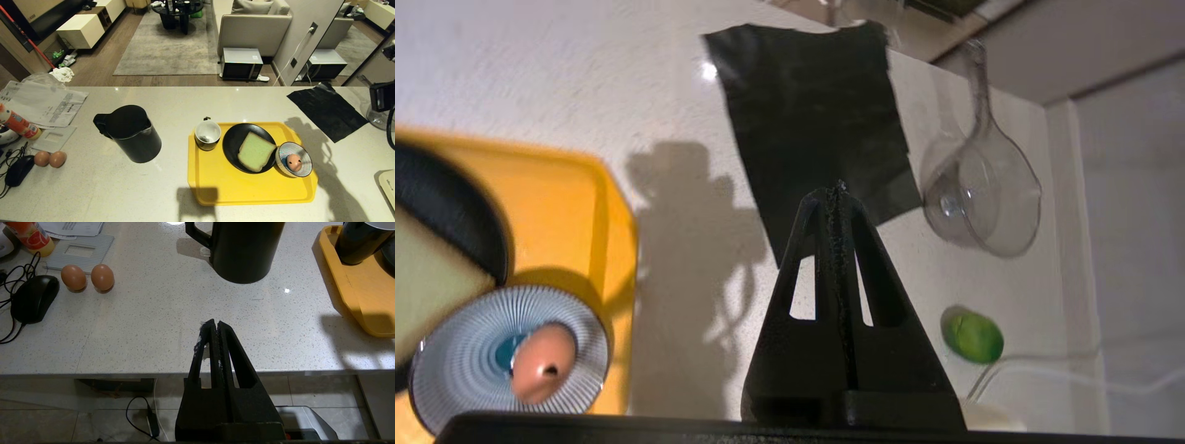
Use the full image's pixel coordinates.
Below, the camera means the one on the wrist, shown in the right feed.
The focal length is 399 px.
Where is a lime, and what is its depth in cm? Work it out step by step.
Position in the image: (973, 337)
Edge pixels: (941, 323), (1002, 349)
Size in the image = √((1002 - 941)² + (349 - 323)²) = 66 px
Physical size ≈ 8.5 cm
Distance = focal length · physical size / size in the image = 399 · 8.5 / 66 = 51.4 cm
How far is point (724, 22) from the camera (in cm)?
44.2
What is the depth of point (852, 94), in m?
0.52
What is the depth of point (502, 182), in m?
0.34
